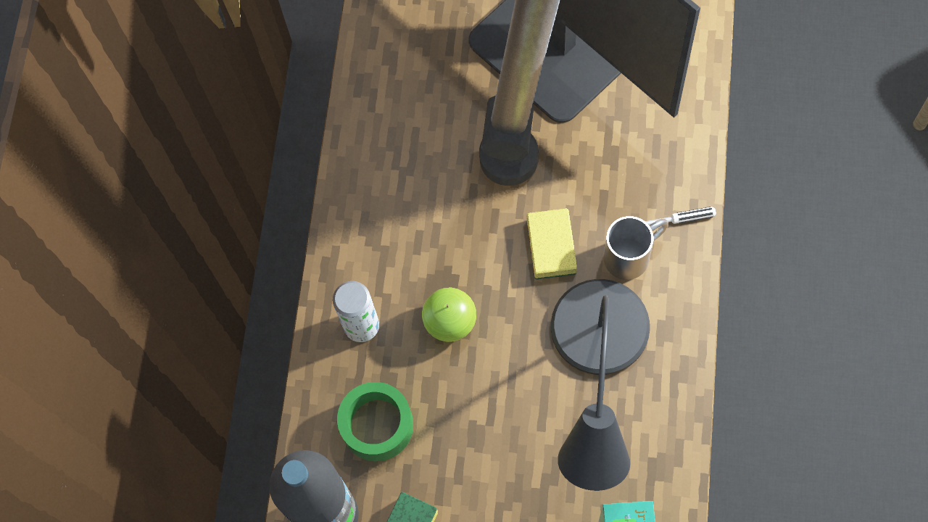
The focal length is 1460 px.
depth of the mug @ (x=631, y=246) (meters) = 2.2
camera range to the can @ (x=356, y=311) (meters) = 2.0
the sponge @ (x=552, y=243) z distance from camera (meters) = 2.2
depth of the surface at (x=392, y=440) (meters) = 2.1
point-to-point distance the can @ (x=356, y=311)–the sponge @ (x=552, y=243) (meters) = 0.3
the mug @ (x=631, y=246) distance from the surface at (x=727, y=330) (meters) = 0.9
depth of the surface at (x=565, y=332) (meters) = 2.1
